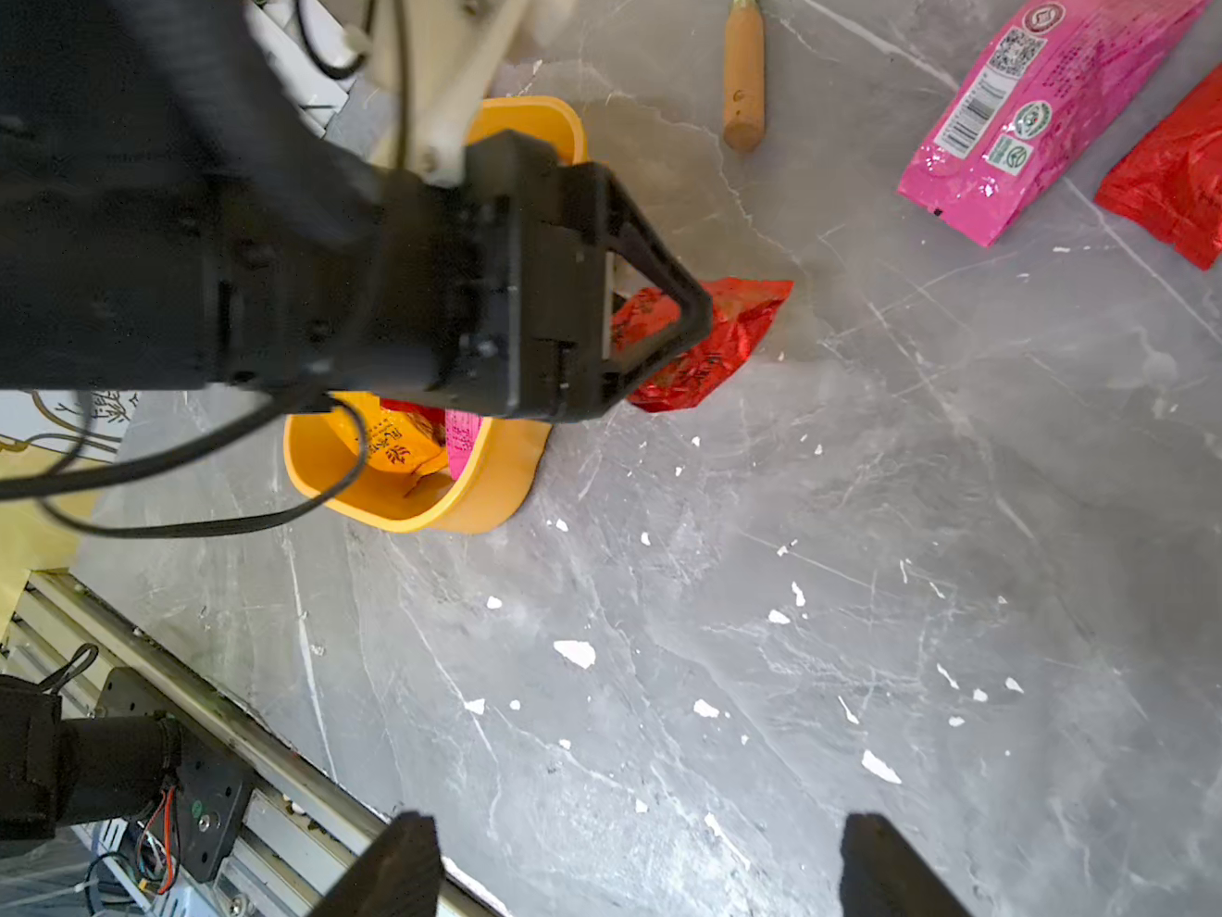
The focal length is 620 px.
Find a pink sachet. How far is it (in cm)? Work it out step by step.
Position in the image: (1093, 33)
Edges: (999, 33), (1108, 124)
Span in pixels = sqrt((1108 - 999)^2 + (124 - 33)^2) = 142 px
Physical span ≈ 6.0 cm
Depth = focal length * physical span / span in pixels = 620 * 6.0 / 142 = 26.2 cm
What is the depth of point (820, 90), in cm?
35.7
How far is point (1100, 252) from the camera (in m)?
0.273
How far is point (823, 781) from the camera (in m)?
0.270
